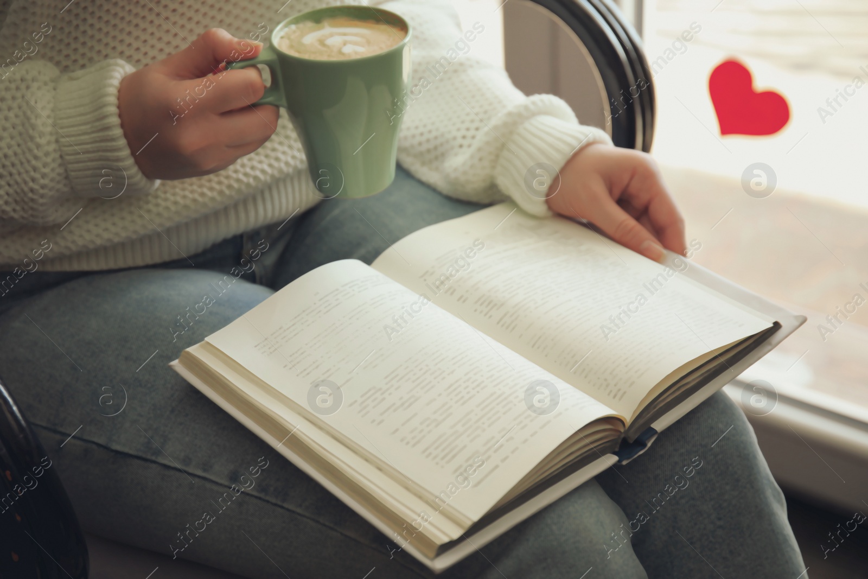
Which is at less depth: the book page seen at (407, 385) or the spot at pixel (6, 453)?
The closer one is the spot at pixel (6, 453).

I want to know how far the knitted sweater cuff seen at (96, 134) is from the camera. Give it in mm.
Depth: 494 mm.

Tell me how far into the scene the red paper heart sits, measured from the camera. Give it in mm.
Roughly 752 mm from the viewpoint.

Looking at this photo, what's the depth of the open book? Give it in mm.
Approximately 468 mm.

